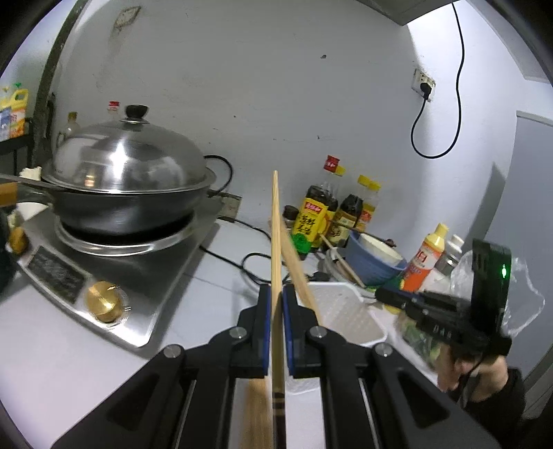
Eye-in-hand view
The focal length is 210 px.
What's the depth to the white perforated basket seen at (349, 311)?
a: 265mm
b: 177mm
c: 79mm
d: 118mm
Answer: a
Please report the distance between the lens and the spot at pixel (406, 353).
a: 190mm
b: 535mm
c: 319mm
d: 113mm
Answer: c
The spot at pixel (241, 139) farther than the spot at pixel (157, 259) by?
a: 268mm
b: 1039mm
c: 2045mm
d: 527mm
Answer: a
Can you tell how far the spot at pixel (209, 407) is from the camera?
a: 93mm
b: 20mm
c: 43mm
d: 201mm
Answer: c
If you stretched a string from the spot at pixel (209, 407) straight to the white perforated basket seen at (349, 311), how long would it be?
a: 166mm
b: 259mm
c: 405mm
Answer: b
